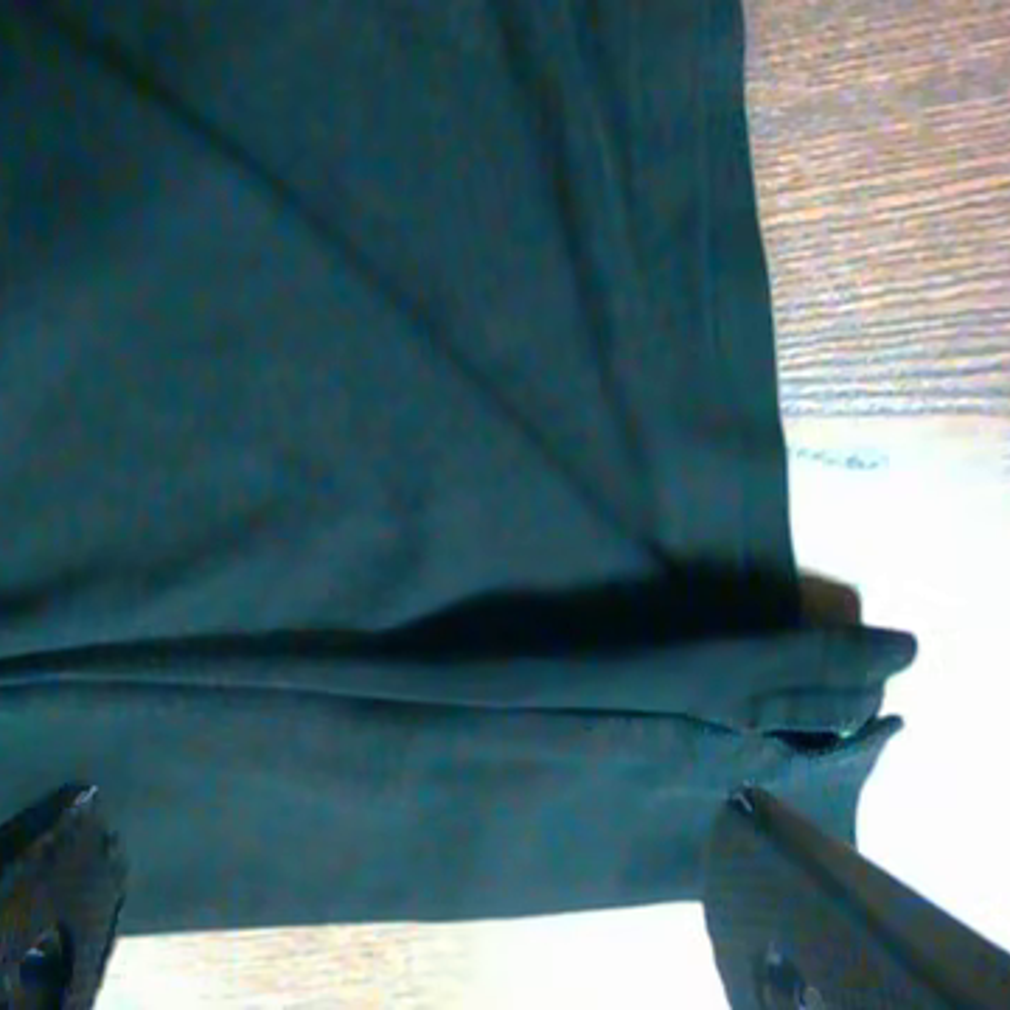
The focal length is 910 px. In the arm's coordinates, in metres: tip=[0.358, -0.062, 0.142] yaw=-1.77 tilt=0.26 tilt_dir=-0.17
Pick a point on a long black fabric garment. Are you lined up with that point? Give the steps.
Long black fabric garment: pixel (152, 439)
Spot straight below the gripper: (417, 537)
Error right in the image ≈ -0.069 m
Error up in the image ≈ 0.025 m
Image right, in the arm's axes = (cos(yaw), sin(yaw)) = (cos(-1.77), sin(-1.77)) = (-0.198, -0.980)
Image up, in the arm's axes = (-sin(yaw), cos(yaw)) = (0.980, -0.198)
Move = error right · image right + error up · image up = -0.069 · (-0.198, -0.980) + 0.025 · (0.980, -0.198) = (0.038, 0.063) m
Goal = tip + move = (0.358, -0.062) + (0.038, 0.063) = (0.396, 0.001) m
Distance to move = √(0.038² + 0.063²) = 0.074 m
Lined up (within 0.02 m)? 0.074 ≥ 0.02, so no
